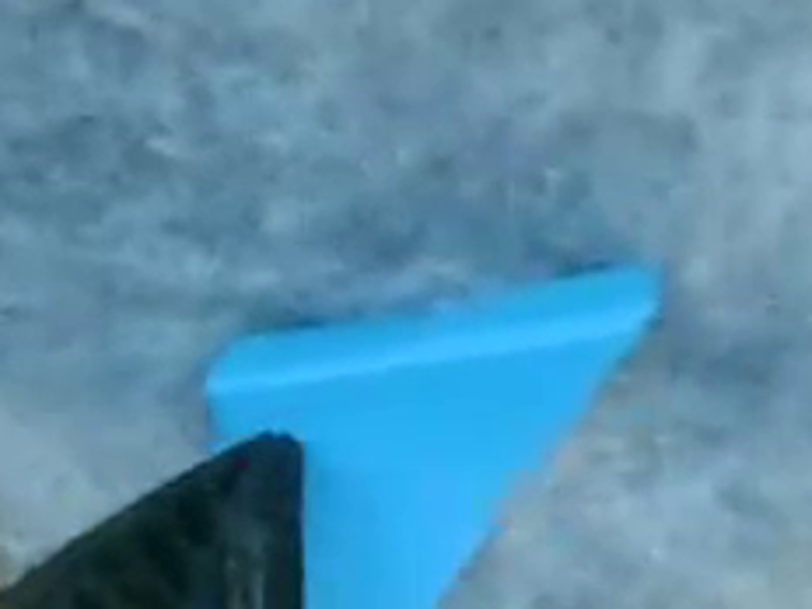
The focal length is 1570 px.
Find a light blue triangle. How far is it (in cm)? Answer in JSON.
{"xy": [425, 414], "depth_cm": 11.1}
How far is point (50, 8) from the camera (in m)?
0.11
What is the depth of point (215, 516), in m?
0.11
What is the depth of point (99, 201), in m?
0.12
